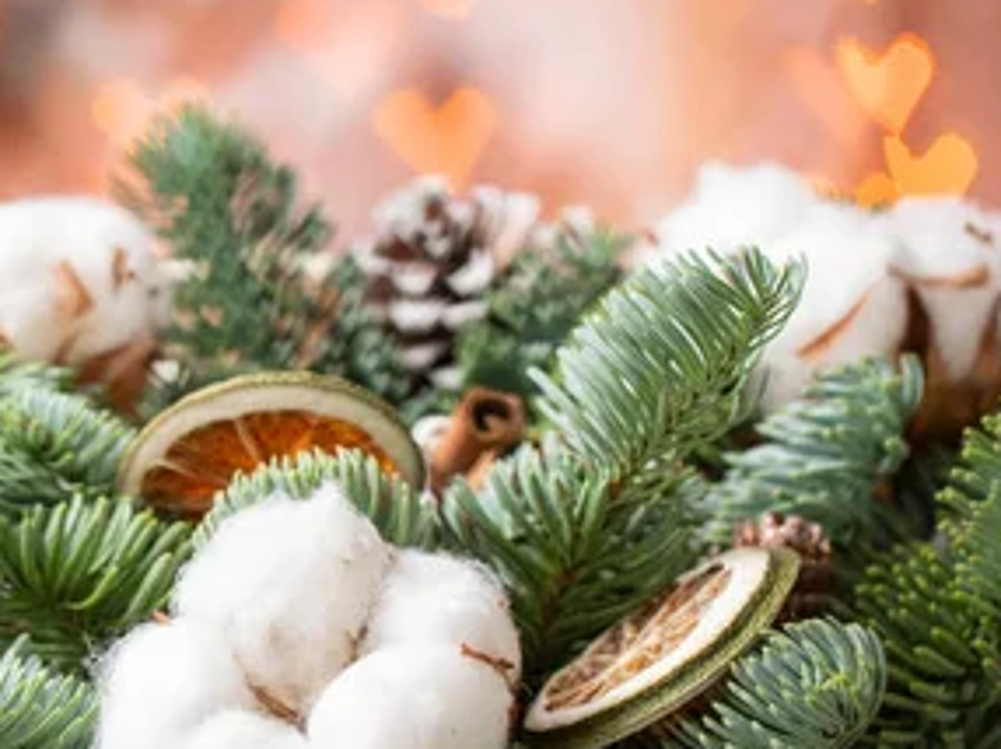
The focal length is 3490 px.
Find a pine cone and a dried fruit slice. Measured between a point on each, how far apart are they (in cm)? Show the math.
Pine cone: at (435, 267), depth ≈ 75.1 cm
Dried fruit slice: at (257, 435), depth ≈ 66.8 cm
Gap across the image ≈ 5.4 cm
Depth gap = 75.1 - 66.8 = 8.3 cm
Straight-line distance = sqrt(gap across the image^2 + depth gap^2) = sqrt(5.4^2 + 8.3^2) = 9.9 cm
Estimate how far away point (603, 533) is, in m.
0.66
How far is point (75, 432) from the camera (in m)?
0.68
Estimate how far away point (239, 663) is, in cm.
61.4
